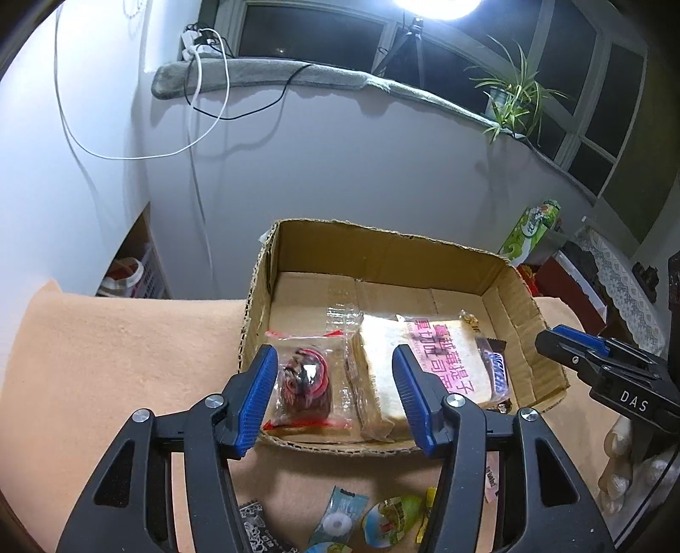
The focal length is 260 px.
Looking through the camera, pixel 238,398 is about 3in away.
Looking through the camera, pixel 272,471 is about 5in away.
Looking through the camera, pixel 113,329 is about 7in away.
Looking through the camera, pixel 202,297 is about 30in away.
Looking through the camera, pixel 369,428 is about 6in away.
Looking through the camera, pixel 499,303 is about 10in away.
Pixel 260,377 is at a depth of 4in.
